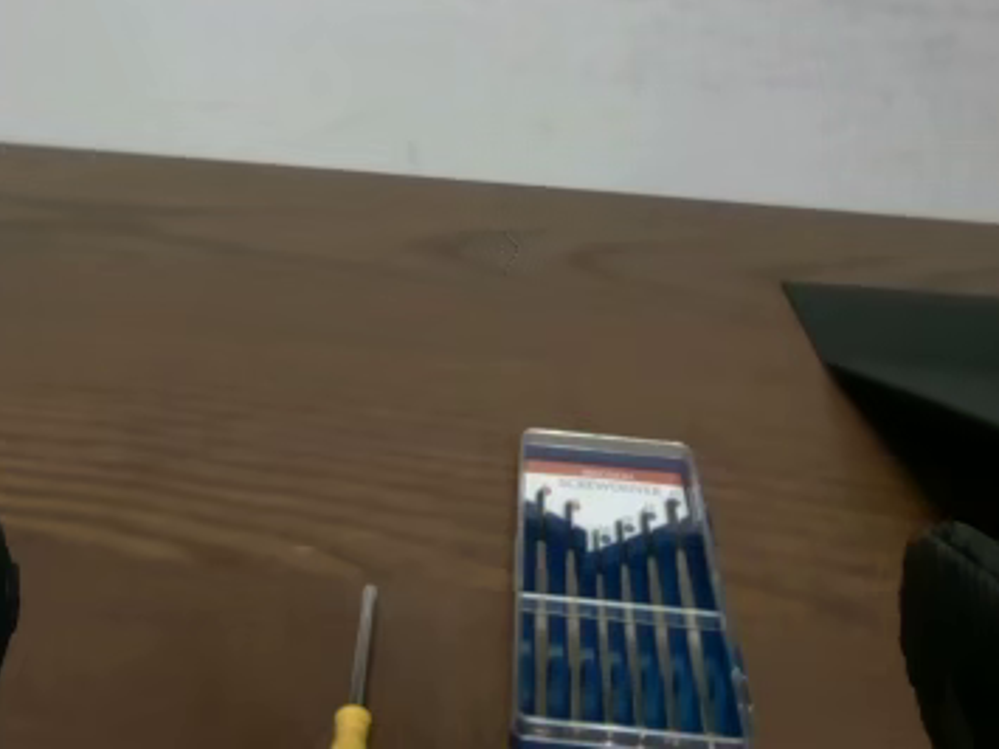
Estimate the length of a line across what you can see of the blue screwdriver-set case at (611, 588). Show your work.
Real size: about 7.1 cm
Edges: (516, 588), (718, 588)
Size in the image = 718 - 516 = 202 px
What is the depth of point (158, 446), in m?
0.377
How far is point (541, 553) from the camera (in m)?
0.326
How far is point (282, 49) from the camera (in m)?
0.601
